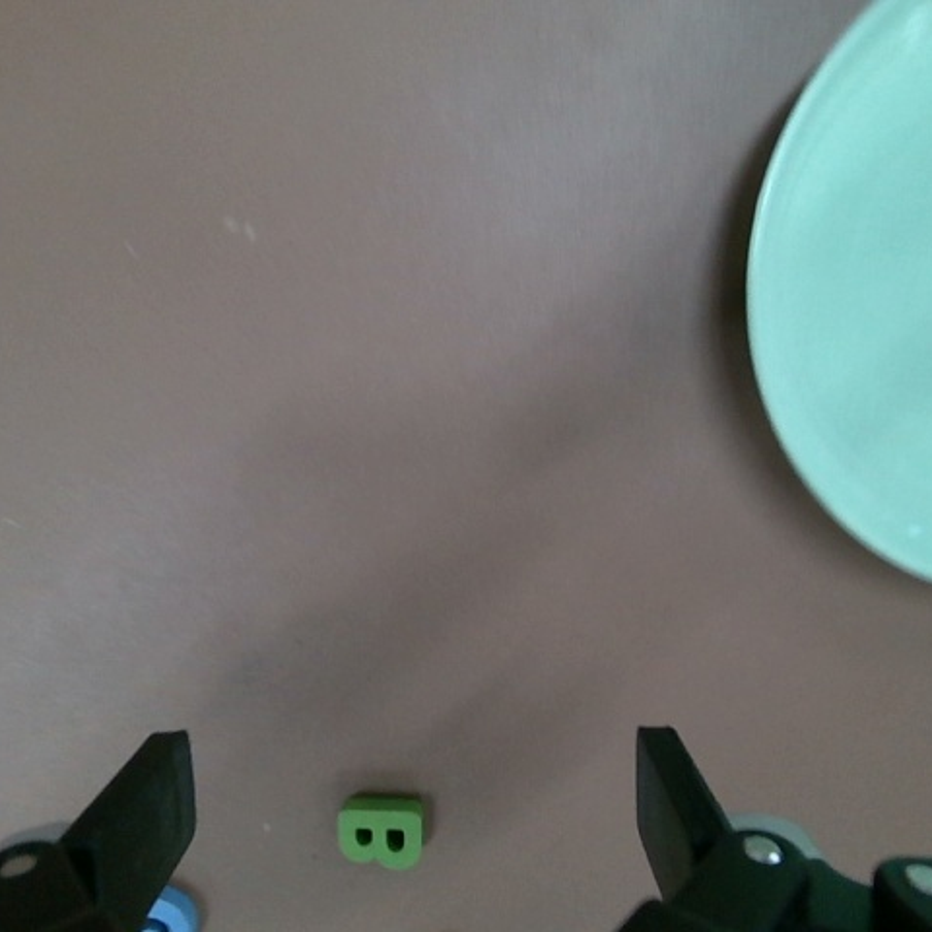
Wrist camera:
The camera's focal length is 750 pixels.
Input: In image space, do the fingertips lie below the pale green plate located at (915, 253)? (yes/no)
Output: yes
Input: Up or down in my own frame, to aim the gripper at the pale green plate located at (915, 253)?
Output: up
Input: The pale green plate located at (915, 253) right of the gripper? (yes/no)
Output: yes
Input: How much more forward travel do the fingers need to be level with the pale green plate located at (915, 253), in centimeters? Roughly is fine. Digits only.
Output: 9
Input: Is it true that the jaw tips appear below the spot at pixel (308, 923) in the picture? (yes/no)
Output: no
